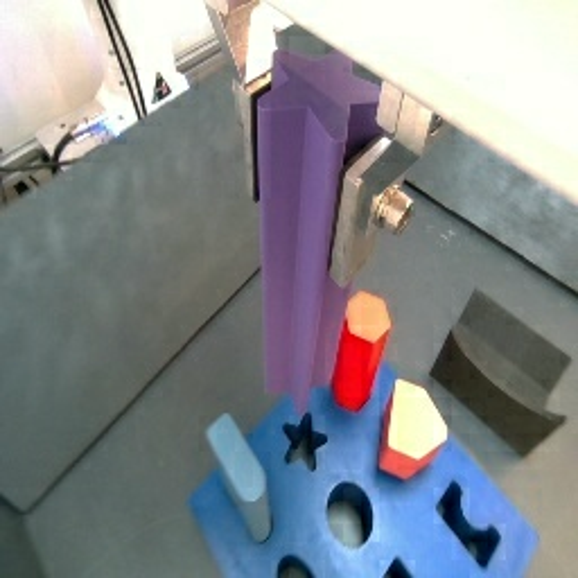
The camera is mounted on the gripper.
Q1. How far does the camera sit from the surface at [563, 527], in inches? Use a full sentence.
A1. The camera sees the surface at [563, 527] at a depth of 14.3 in.

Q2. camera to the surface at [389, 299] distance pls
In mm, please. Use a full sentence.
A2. Looking through the camera, the surface at [389, 299] is about 505 mm away.

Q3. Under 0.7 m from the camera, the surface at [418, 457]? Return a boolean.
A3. True

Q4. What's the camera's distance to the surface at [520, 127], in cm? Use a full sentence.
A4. From where the picture was taken, the surface at [520, 127] is about 6.4 cm away.

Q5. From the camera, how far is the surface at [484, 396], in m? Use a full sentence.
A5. The surface at [484, 396] has a depth from the camera of 0.397 m.

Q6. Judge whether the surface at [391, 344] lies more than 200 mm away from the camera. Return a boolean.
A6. True

